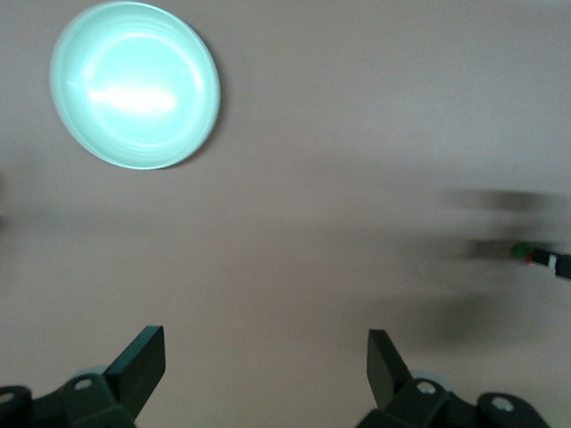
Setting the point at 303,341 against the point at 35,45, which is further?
the point at 303,341

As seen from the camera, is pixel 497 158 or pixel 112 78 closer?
pixel 112 78

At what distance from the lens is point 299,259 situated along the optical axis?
527 millimetres

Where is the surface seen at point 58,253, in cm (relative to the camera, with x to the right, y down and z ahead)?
(-33.2, 5.2, 49.6)

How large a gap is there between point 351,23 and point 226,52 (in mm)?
169

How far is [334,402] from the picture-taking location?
1.949ft

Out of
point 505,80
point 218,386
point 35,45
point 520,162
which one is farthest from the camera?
point 218,386

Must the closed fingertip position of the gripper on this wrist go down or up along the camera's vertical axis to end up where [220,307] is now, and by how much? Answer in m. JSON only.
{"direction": "down", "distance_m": 0.076}

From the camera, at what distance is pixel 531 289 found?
57.3cm

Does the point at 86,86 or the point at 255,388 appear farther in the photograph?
the point at 255,388

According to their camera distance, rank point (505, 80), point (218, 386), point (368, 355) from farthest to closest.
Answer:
point (218, 386) > point (505, 80) > point (368, 355)

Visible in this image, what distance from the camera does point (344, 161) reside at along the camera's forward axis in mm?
497

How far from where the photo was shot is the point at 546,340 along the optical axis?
23.63 inches

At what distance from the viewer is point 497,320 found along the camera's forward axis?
0.58m

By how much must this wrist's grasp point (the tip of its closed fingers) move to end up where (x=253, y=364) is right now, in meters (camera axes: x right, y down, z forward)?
(-0.046, 0.178, 0.400)

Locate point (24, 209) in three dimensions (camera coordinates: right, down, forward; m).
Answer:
(-0.368, -0.011, 0.478)

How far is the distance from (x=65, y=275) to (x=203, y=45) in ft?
1.25

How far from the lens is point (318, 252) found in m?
0.53

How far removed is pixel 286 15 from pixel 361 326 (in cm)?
47.2

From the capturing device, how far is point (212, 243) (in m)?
0.51

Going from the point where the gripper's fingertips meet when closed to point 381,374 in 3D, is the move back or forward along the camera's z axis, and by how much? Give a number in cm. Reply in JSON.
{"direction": "back", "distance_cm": 3.7}

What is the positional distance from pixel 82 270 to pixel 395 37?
0.55 metres

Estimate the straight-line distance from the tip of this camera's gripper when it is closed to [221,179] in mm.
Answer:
355

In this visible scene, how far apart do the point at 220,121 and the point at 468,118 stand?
0.35 m

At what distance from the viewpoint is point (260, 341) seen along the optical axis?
1.822ft

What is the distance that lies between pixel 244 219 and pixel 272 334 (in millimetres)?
195

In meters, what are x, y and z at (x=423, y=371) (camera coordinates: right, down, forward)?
(0.233, 0.265, 0.593)
